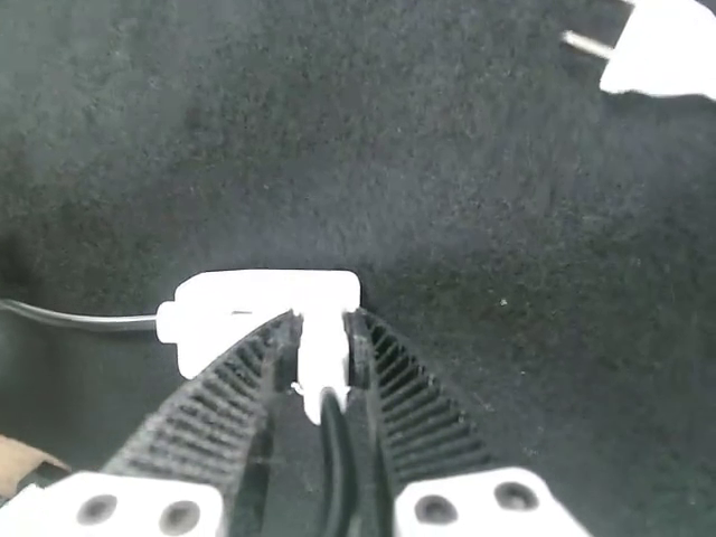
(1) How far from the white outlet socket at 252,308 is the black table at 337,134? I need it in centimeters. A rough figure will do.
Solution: Looks like 5 cm.
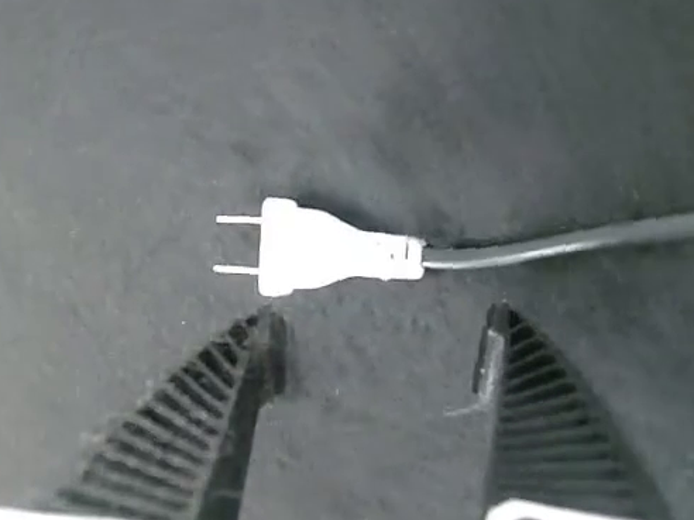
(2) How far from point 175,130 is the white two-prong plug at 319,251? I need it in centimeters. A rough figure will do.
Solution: Looks like 6 cm.
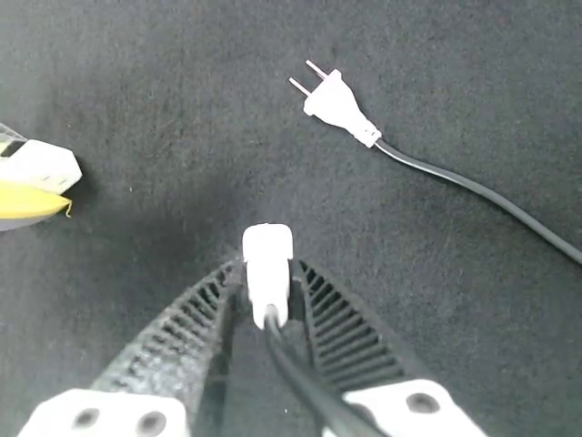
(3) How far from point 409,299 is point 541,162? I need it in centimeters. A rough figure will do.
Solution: Looks like 9 cm.
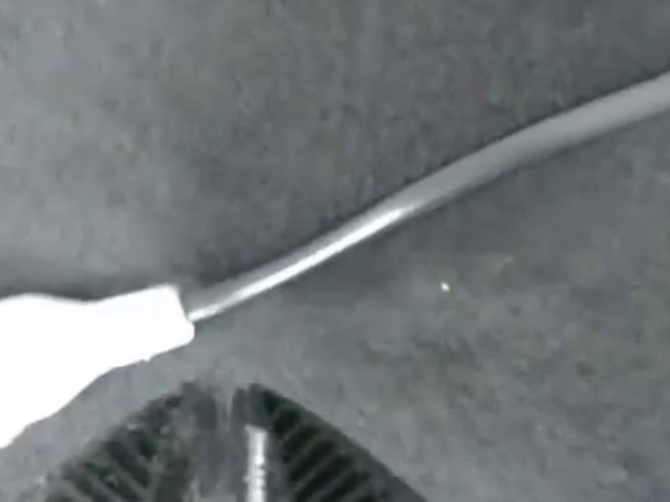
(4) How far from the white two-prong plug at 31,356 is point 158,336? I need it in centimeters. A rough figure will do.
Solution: Looks like 2 cm.
